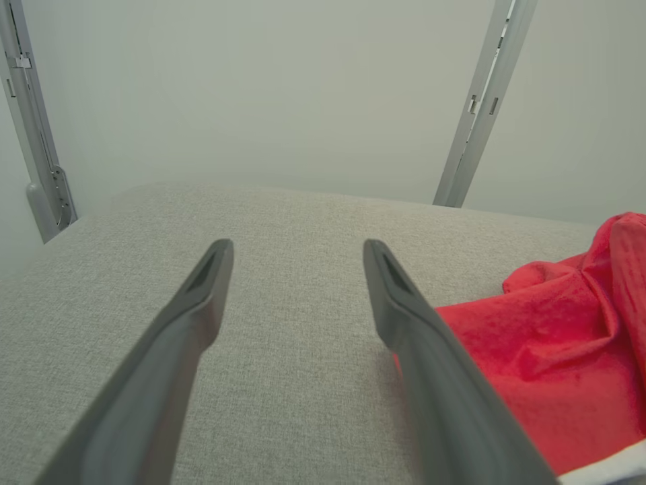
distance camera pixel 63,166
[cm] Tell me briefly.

Relative to the camera, pixel 63,166 sits at a depth of 75.4 cm.

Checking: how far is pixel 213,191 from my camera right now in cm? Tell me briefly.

The range from the camera to pixel 213,191 is 46.0 cm.

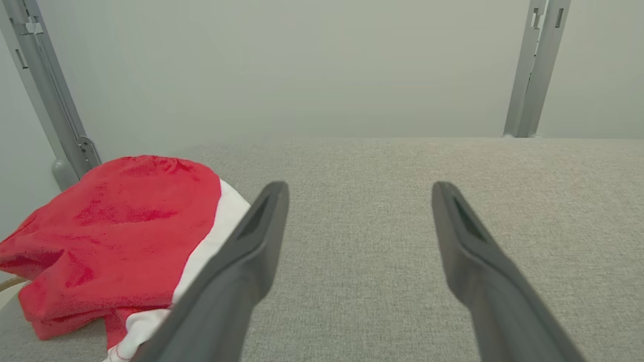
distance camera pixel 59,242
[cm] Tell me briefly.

Relative to the camera, pixel 59,242 sits at a depth of 26.0 cm.

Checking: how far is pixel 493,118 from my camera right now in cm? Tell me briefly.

The range from the camera to pixel 493,118 is 75.0 cm.

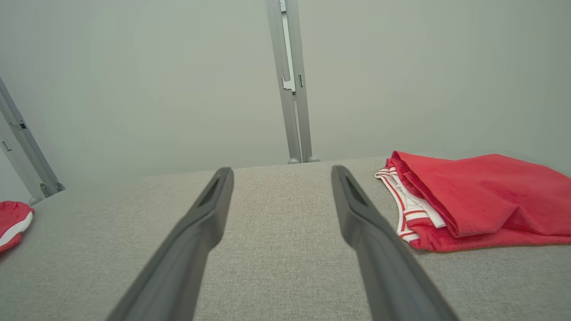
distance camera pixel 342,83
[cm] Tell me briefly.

Relative to the camera, pixel 342,83 sits at a depth of 70.1 cm.

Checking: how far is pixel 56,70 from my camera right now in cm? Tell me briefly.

The range from the camera to pixel 56,70 is 73.5 cm.

